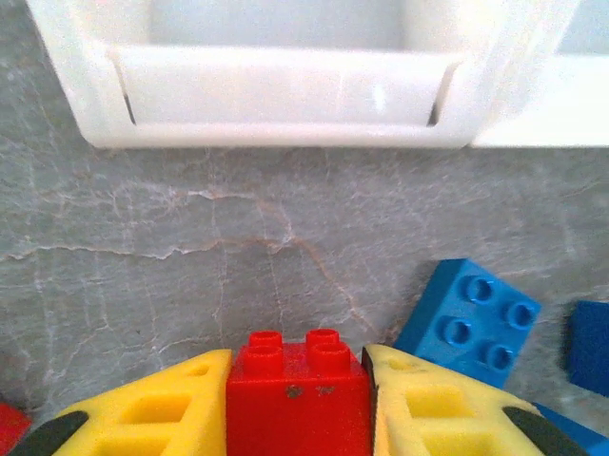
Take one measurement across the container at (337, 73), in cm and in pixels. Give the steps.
Actual size ≈ 13.4 cm
Opposite edges: (56, 73), (531, 73)
Size in the image = 531 - 56 = 475 px
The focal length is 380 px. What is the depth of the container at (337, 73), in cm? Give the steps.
Depth = focal length * actual size / size in the image = 380 * 13.4 / 475 = 10.7 cm
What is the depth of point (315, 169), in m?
0.14
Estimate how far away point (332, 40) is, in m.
0.15
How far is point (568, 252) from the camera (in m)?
0.15
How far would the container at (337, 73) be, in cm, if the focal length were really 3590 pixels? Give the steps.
Depth = focal length * actual size / size in the image = 3590 * 13.4 / 475 = 101.3 cm
